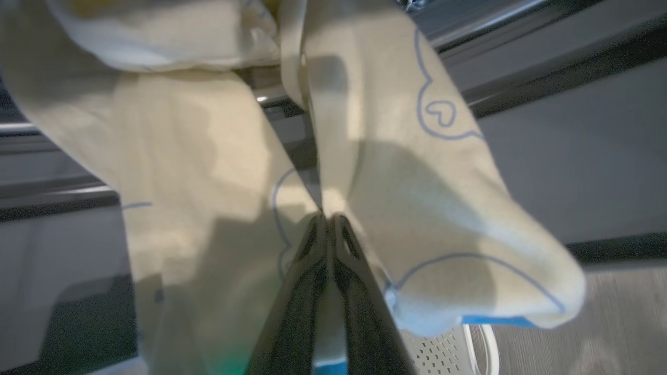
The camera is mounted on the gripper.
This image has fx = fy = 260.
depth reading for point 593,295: 44.9 centimetres.
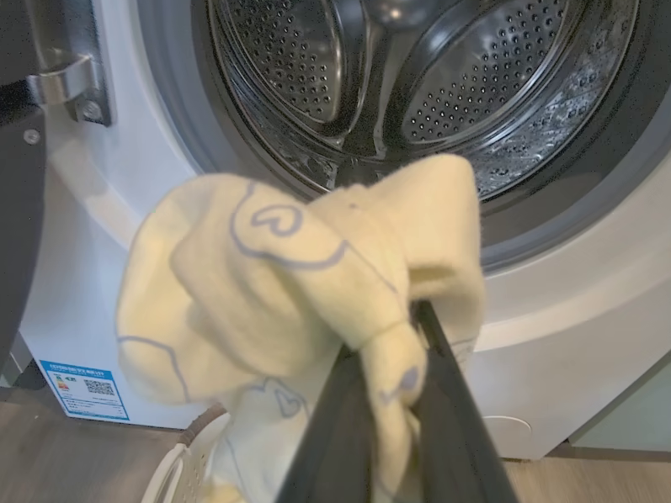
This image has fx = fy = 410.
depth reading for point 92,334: 38.4 centimetres.
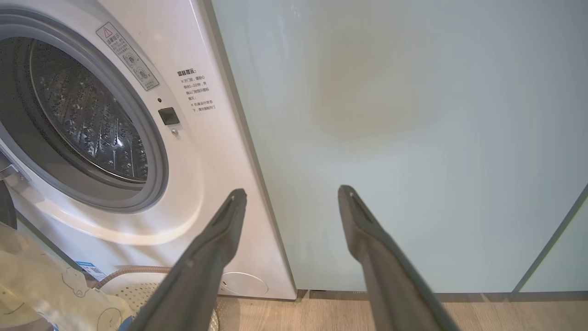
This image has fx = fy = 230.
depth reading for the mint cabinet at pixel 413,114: 23.0 centimetres.
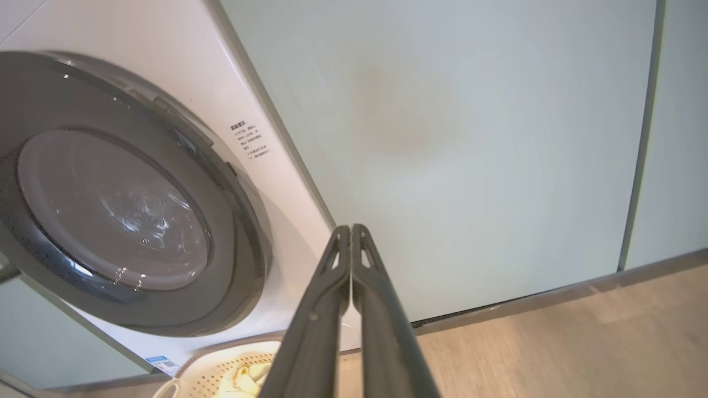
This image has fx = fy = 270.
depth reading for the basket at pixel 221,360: 55.7 centimetres.
